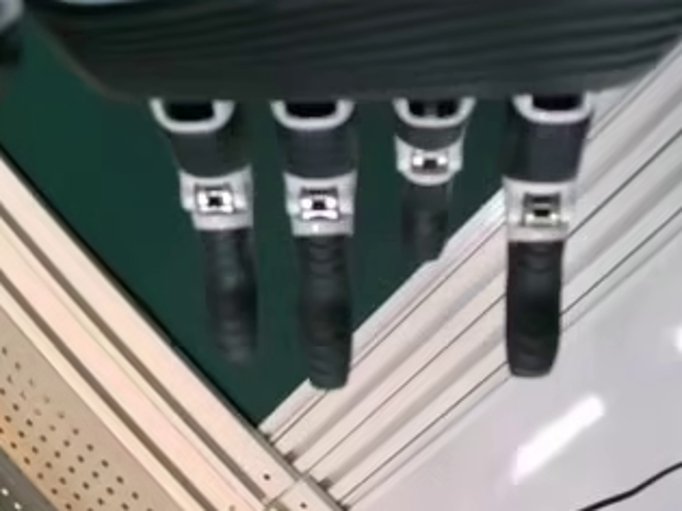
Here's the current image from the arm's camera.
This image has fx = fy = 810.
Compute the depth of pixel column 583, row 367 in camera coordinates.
64.5 centimetres from the camera.
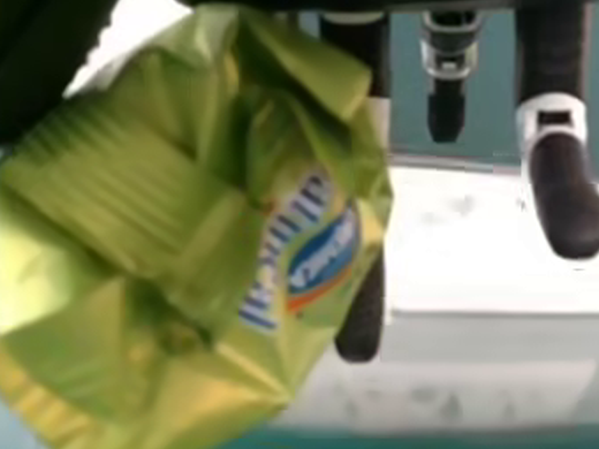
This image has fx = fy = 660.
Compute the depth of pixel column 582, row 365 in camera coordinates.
31.5 centimetres from the camera.
